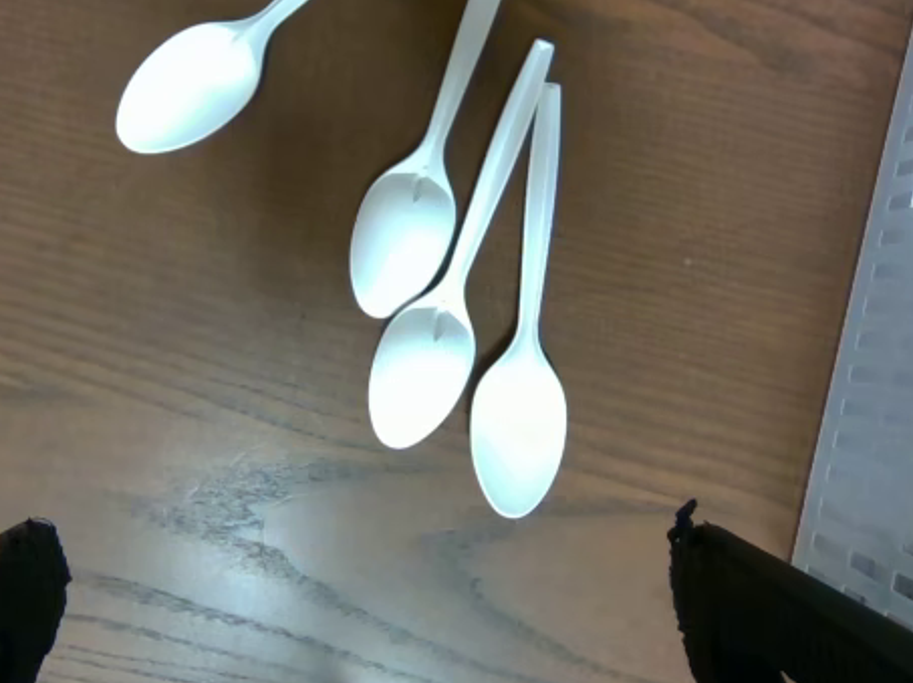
the spoon at (x=426, y=349) side-to-side offset from the jaws = right 2.6 cm
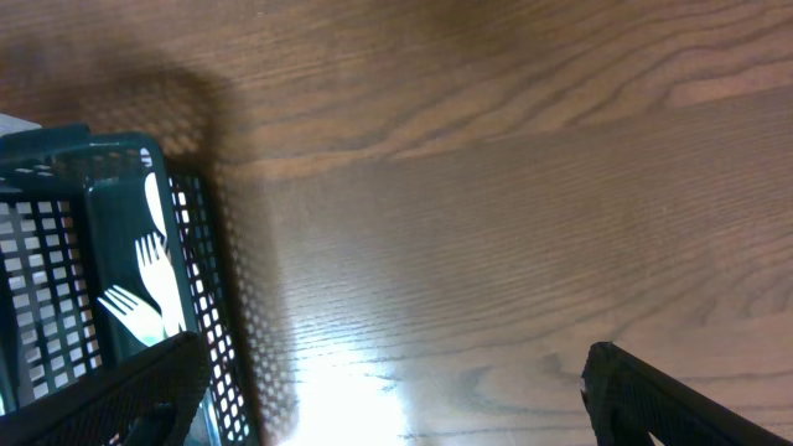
the green basket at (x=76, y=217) side-to-side offset from the jaws = left 24.9 cm
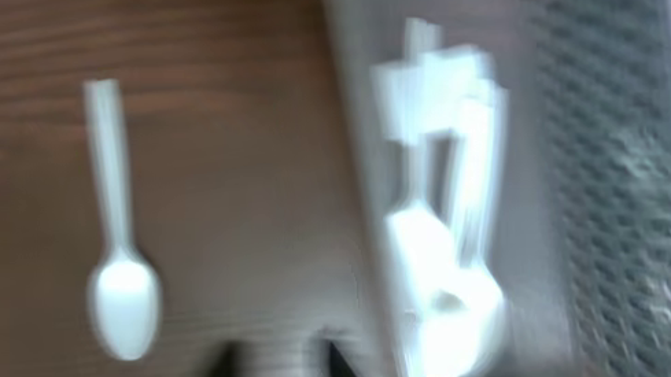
the spoon at (x=125, y=284) side-to-side offset from the jaws = left 9.3 cm
